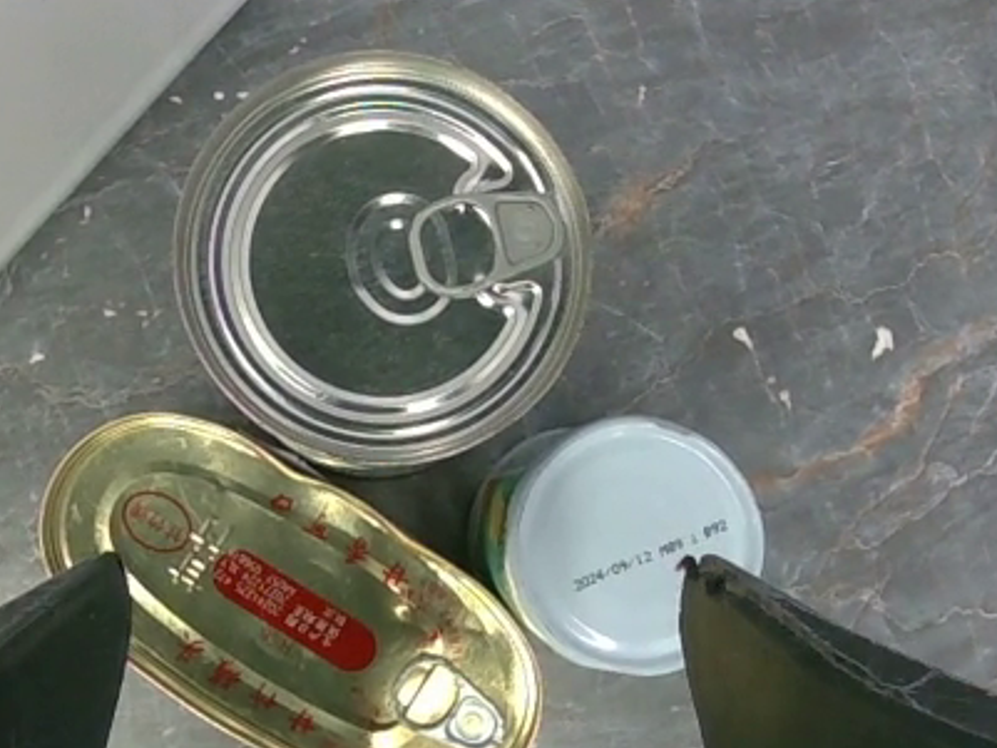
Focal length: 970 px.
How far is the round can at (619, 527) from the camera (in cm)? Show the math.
Real size ≈ 6.3 cm
Opposite edges: (537, 634), (692, 434)
Size in pixels = √((692 - 537)² + (634 - 434)²) = 253 px
Distance from the camera = focal length × real size / size in pixels = 970 × 6.3 / 253 = 24.2 cm
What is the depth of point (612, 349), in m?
0.312
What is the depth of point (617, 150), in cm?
31.4
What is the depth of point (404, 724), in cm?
26.5
